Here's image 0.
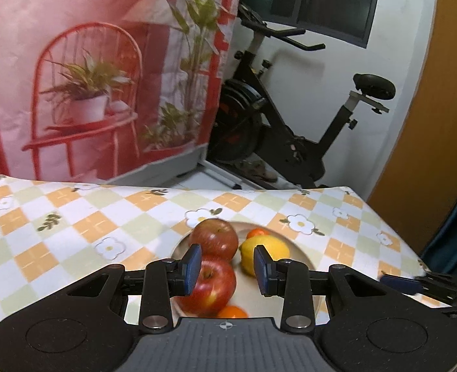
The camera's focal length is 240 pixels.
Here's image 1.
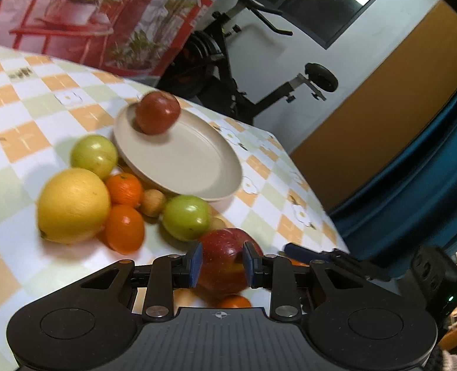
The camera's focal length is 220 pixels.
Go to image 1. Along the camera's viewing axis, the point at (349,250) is 704 millimeters out.
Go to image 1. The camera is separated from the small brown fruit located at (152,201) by 197 millimeters.
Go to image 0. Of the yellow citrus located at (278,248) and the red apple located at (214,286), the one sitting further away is the yellow citrus.
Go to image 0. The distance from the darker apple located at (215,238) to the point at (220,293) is 74 millimeters.
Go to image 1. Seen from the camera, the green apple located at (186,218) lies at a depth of 192 millimeters.
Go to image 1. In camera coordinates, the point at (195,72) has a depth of 1191 millimeters.
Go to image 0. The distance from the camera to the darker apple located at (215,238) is 280 millimeters.
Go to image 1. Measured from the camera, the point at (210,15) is 1050 millimeters away.
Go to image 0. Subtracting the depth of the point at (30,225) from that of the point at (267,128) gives 971 millimeters.
